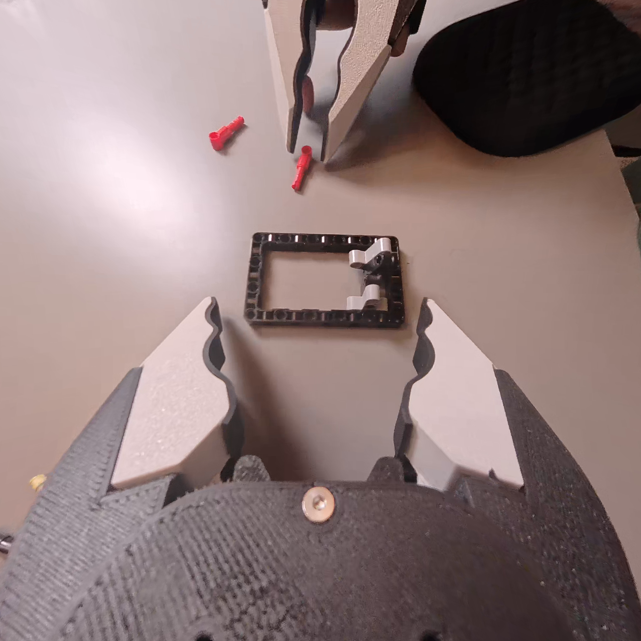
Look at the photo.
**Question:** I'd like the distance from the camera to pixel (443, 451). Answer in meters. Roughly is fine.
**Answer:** 0.06

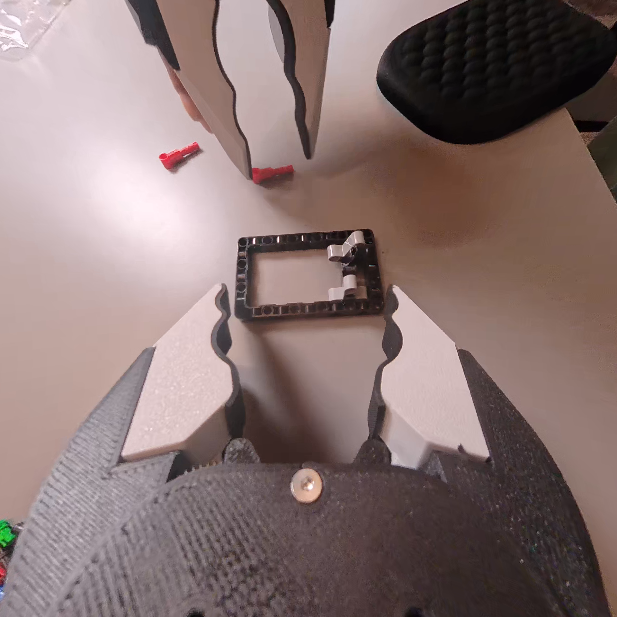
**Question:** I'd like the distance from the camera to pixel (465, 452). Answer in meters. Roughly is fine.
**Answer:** 0.06

